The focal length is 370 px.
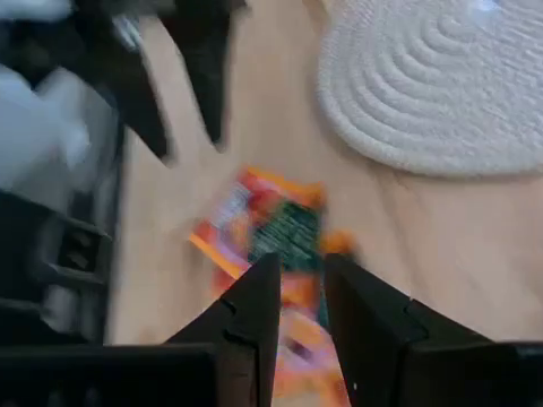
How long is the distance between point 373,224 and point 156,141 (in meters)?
0.13

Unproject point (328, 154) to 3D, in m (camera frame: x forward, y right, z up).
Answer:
(0.220, 0.034, 0.029)

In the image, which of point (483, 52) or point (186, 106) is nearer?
point (483, 52)

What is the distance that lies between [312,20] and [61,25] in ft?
0.58

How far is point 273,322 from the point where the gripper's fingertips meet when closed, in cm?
2.9

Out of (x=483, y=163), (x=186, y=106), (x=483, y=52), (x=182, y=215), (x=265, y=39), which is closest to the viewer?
(x=483, y=163)

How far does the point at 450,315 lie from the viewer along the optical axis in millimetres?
150

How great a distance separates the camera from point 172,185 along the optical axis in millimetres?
300

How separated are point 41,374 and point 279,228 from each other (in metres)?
0.17

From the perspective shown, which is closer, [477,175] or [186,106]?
[477,175]

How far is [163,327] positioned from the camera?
9.56 inches

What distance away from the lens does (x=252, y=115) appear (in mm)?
276

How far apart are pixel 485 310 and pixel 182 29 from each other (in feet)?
0.59

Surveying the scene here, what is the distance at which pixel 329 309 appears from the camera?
0.10 m

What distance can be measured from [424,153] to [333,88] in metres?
0.08

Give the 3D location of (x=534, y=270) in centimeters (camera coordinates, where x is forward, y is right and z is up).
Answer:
(13.9, 10.1, -2.6)

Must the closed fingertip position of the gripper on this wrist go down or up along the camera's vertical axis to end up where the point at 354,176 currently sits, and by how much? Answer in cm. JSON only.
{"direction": "up", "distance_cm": 3.3}

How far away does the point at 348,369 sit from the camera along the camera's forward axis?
84mm

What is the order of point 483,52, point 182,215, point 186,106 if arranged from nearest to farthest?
1. point 483,52
2. point 182,215
3. point 186,106

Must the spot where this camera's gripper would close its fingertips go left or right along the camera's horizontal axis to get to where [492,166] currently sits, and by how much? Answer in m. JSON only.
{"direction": "right", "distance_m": 0.086}

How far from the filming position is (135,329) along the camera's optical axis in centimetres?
25.7

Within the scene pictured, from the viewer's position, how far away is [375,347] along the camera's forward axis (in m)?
0.07

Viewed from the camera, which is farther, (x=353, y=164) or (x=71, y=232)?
(x=71, y=232)

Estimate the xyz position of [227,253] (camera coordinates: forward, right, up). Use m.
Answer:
(0.218, -0.026, -0.030)

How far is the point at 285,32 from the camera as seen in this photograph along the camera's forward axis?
29.4 centimetres

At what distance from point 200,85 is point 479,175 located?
139 millimetres

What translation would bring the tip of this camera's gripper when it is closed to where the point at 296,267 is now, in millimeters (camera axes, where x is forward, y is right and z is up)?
(81, 3, -14)
